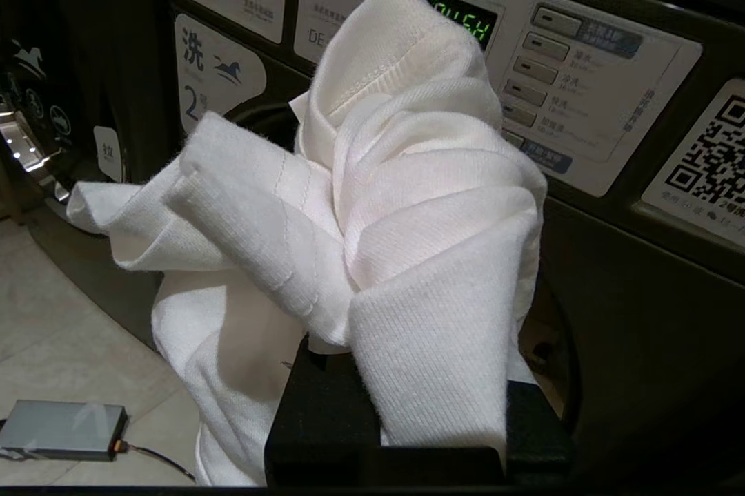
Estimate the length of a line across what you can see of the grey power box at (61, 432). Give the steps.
True size ≈ 10.9 cm
Edge pixels: (61, 459), (62, 402)
Apparent size = sqrt((62 - 61)^2 + (459 - 402)^2) = 57 px
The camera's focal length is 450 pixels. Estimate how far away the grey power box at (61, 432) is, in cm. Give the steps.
Depth = focal length * true size / apparent size = 450 * 10.9 / 57 = 86.1 cm
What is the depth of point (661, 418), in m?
0.38
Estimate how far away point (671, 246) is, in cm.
30.1
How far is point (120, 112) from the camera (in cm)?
66.0
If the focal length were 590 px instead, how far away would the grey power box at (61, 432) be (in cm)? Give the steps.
Depth = focal length * true size / apparent size = 590 * 10.9 / 57 = 112.8 cm
